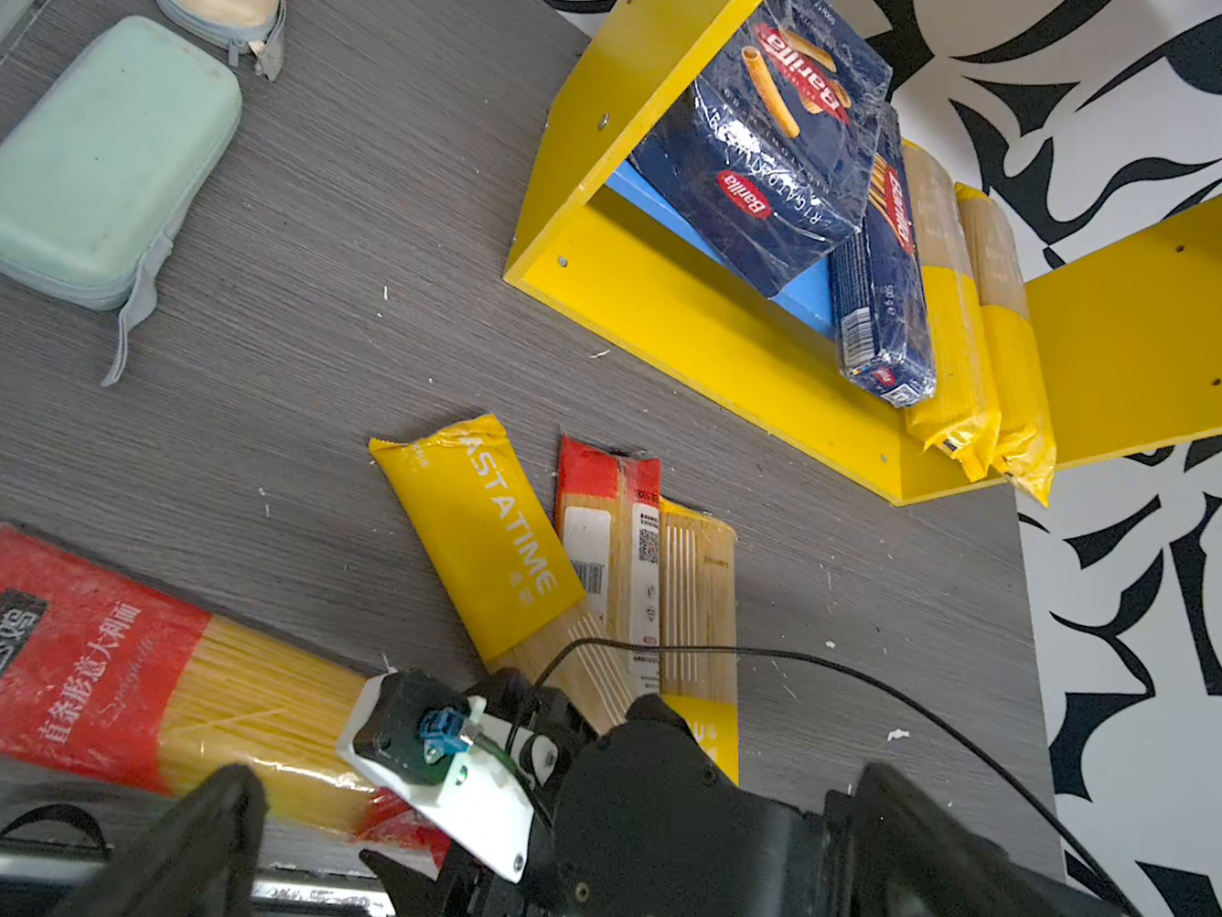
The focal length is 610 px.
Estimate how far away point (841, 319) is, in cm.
45.4
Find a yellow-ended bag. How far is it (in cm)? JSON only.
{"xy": [1029, 443], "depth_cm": 49.3}
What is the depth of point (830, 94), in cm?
40.6
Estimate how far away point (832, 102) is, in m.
0.406
